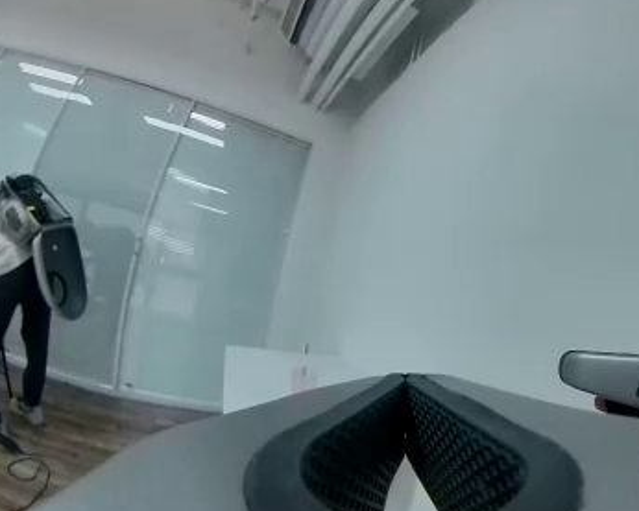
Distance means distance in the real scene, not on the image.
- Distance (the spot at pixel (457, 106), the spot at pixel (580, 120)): 0.642 metres
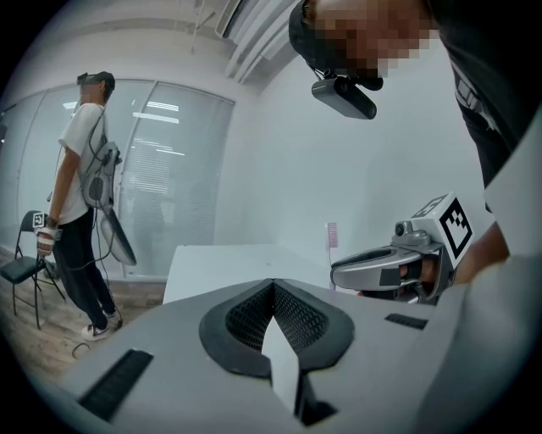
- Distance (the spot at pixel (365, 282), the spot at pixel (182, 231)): 1.619 metres
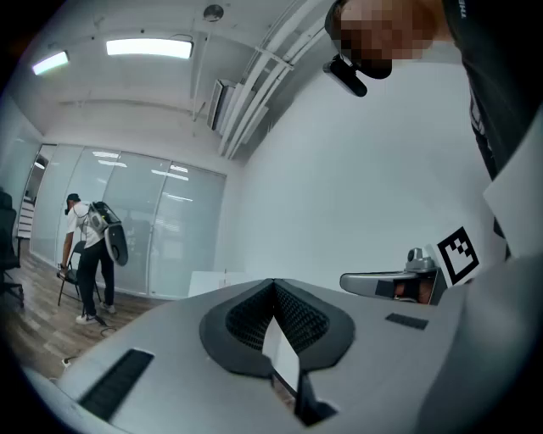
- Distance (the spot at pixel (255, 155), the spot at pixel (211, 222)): 1.396 metres
